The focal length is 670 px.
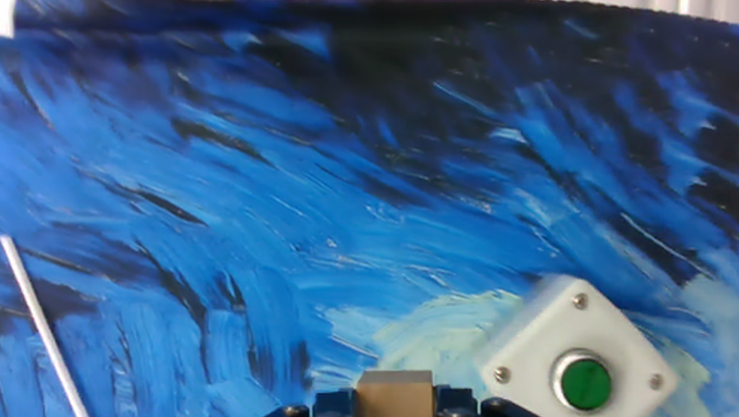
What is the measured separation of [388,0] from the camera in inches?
15.48

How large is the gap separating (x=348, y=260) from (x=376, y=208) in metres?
0.035

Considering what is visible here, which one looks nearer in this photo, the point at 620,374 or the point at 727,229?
the point at 620,374

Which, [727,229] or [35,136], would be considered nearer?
[727,229]

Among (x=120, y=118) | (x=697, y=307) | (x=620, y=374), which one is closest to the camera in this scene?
(x=620, y=374)

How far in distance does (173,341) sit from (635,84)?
0.312 m

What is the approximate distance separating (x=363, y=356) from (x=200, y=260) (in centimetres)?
11.1

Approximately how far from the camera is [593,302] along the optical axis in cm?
32.0

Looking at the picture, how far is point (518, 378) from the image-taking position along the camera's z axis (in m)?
0.319

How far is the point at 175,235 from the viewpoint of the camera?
1.332ft

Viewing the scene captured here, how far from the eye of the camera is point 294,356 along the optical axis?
0.398 meters

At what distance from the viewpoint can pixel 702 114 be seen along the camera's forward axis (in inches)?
15.41

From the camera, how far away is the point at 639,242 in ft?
1.279

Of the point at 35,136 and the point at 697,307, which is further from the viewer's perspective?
the point at 35,136

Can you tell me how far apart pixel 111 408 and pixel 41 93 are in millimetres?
190

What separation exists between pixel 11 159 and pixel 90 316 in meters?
0.104

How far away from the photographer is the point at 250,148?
406 mm

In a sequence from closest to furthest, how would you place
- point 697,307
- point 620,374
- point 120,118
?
1. point 620,374
2. point 697,307
3. point 120,118

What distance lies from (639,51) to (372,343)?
23.4 cm

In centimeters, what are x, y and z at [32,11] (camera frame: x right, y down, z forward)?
(-18.6, -10.9, 38.5)

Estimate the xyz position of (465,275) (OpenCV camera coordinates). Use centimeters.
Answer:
(5.6, 4.0, 39.5)

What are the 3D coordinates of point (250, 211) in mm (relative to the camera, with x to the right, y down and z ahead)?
(-71, 2, 404)

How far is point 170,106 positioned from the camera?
0.409 metres
